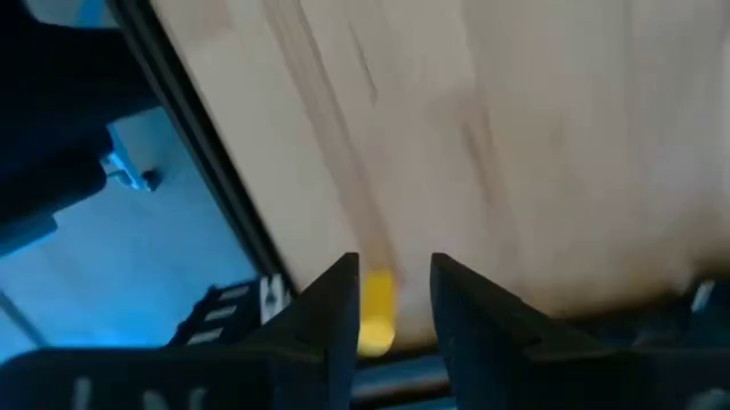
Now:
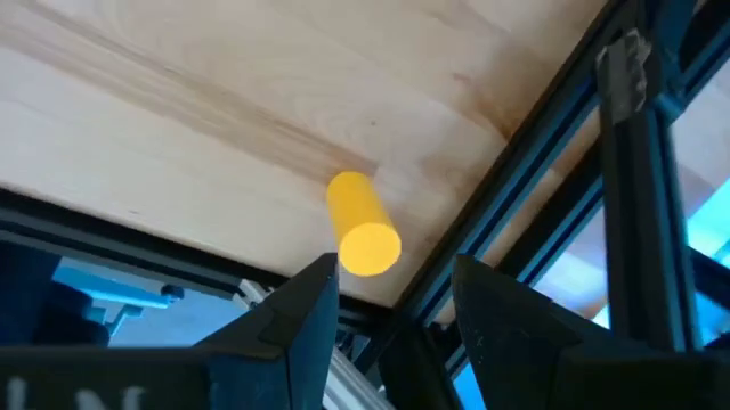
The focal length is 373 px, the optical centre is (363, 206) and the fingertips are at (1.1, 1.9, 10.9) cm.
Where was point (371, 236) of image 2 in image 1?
[380, 328]
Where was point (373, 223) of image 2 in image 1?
[384, 318]
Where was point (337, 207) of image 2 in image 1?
[369, 291]
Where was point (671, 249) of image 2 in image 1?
out of view
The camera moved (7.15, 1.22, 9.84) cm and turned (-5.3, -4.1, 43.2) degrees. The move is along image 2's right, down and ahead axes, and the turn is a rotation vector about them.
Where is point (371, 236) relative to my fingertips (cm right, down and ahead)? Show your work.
Match in image 1: (380, 328)
Lens distortion: small
Without the rotation = (380, 328) rotated by (5.3, 4.1, -43.2) degrees = (470, 242)
Parallax in x = 470 - 371 = 99 px
Pixels from centre = 470 - 363 = 107 px
Depth = (focal length * move right - pixels from centre * move ahead) / parallax = (373 * 7.15 - 107 * 9.84) / 99 = (2666.95 - 1052.88) / 99 = 1614.07 / 99 = 16.3 cm
Right of the camera = (x - centre x) * depth / focal length = (371 - 363) * 16.3 / 373 = 0.3 cm
Down from the camera = (y - centre y) * depth / focal length = (236 - 206) * 16.3 / 373 = 1.3 cm
From the fingertips = (right, down, depth) - fingertips = (0.3, 1.3, 16.3) - (1.1, 1.9, 10.9) = (-0.8, -0.6, 5.4) cm
Between the fingers? no
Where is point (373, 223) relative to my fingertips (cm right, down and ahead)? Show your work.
Match in image 1: (384, 318)
Lens distortion: small
Without the rotation = (384, 318) rotated by (5.3, 4.1, -43.2) degrees = (466, 232)
Parallax in x = 466 - 373 = 93 px
Pixels from centre = 466 - 363 = 103 px
Depth = (focal length * move right - pixels from centre * move ahead) / parallax = (373 * 7.15 - 103 * 9.84) / 93 = (2666.95 - 1013.52) / 93 = 1653.43 / 93 = 17.8 cm
Right of the camera = (x - centre x) * depth / focal length = (373 - 363) * 17.8 / 373 = 0.5 cm
Down from the camera = (y - centre y) * depth / focal length = (223 - 206) * 17.8 / 373 = 0.8 cm
From the fingertips = (right, down, depth) - fingertips = (0.5, 0.8, 17.8) - (1.1, 1.9, 10.9) = (-0.6, -1.1, 6.9) cm
Between the fingers? no
